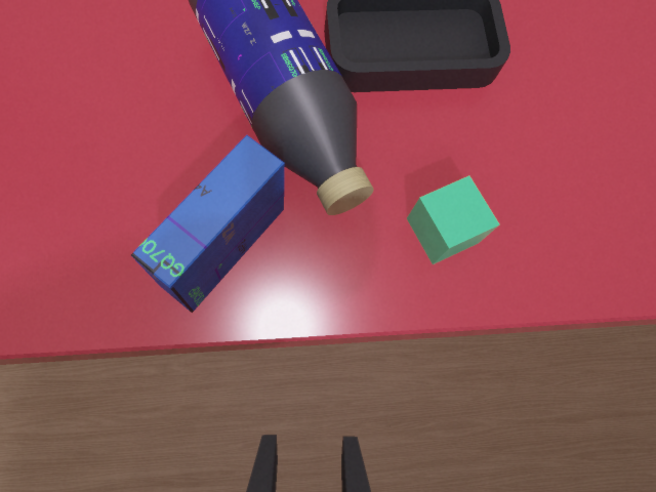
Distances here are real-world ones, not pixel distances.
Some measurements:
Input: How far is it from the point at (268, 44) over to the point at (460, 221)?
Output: about 15 cm
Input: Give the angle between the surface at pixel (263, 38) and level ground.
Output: about 15°
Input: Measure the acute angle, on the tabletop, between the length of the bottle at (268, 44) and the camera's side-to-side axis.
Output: about 63°
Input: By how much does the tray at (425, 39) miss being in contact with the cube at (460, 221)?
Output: about 8 cm
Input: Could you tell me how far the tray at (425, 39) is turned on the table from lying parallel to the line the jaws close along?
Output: about 5°
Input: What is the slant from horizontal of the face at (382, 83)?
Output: about 90°
